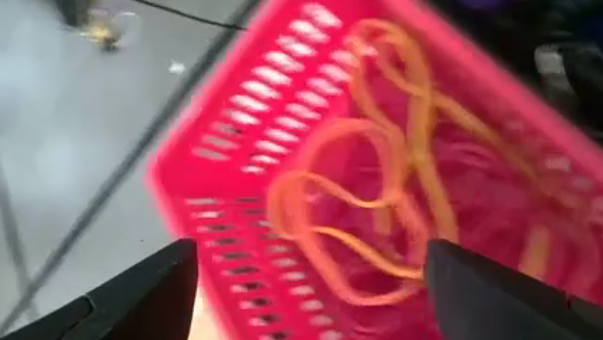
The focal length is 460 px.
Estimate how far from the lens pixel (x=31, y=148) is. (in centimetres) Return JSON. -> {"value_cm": 243.4}
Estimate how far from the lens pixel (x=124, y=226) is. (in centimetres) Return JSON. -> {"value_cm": 185.9}
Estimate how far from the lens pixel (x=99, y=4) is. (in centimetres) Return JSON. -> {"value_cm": 221.2}
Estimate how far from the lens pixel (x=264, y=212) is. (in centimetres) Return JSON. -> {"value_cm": 20.7}
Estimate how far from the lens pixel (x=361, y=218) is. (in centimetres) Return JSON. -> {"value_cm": 17.8}
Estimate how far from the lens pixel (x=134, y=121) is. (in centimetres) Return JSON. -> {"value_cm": 192.0}
